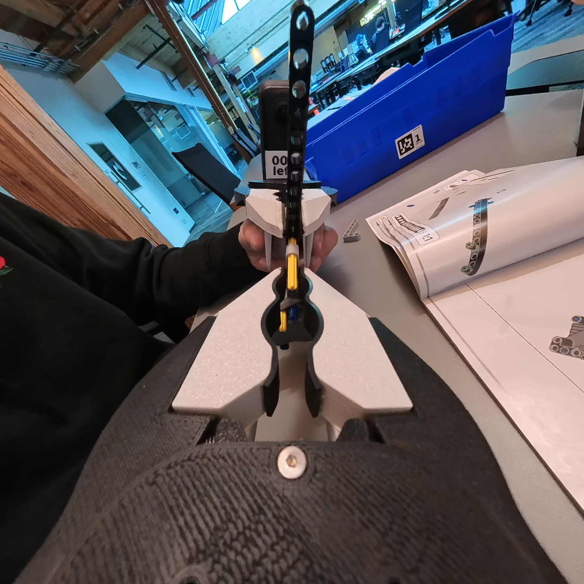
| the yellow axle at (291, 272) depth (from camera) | 13.1 cm. |
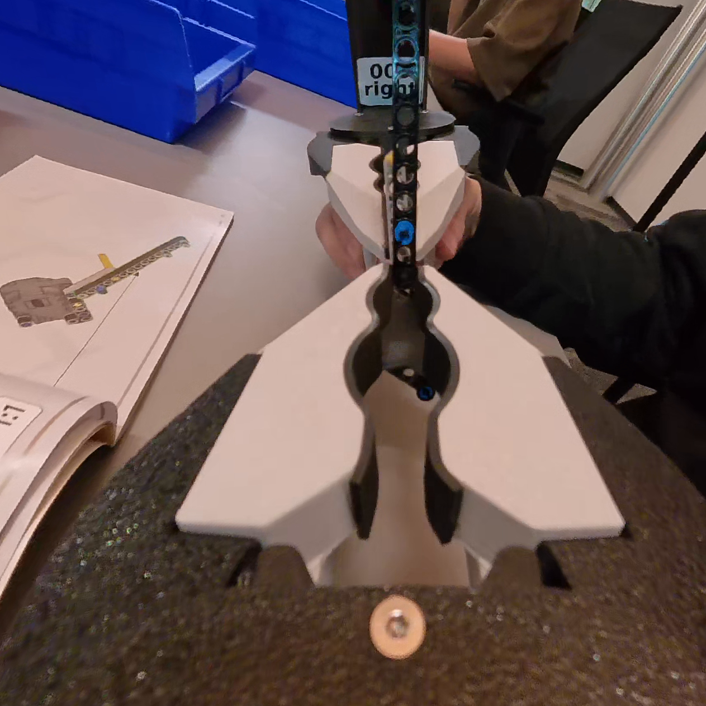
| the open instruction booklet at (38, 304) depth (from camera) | 23.3 cm. |
